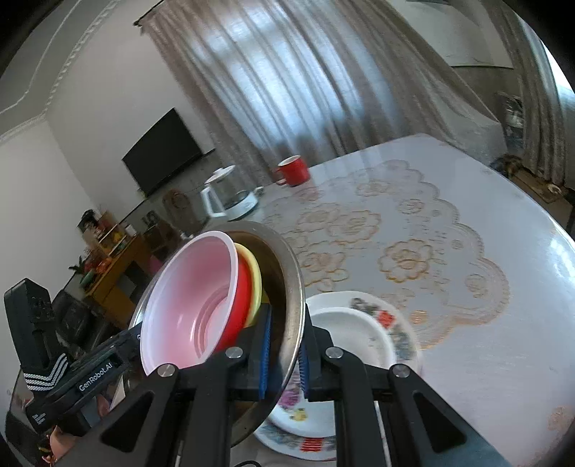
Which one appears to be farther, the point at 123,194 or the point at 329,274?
the point at 123,194

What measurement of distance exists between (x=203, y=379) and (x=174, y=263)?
135 mm

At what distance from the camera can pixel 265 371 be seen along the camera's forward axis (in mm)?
73

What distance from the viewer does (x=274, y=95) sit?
4.687ft

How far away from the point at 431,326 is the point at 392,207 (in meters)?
0.270

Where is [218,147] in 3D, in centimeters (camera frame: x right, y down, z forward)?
(-57.8, -91.9, 176.6)

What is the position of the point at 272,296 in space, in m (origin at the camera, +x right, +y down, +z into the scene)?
(-0.006, 0.026, 0.121)

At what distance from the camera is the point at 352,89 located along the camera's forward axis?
1.319m

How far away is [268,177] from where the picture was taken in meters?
1.928

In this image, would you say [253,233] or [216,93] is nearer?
[253,233]

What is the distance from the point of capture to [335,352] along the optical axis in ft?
0.251

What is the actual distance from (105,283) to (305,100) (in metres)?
2.823

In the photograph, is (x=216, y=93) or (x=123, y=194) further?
(x=123, y=194)

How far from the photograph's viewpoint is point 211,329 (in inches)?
6.49

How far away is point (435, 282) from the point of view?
0.240 m

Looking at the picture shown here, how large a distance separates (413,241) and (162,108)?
2.316 meters

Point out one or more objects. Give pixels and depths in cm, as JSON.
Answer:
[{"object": "red mug", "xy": [293, 171], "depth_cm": 69.9}, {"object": "yellow bowl", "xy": [253, 277], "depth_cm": 12.1}, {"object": "white kettle", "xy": [228, 199], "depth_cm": 71.1}, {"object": "pink bowl", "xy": [191, 298], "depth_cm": 17.6}, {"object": "floral plates", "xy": [392, 334], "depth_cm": 19.0}, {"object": "red bowl", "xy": [237, 309], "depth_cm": 10.5}]

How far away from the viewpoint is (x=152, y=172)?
6.531 feet
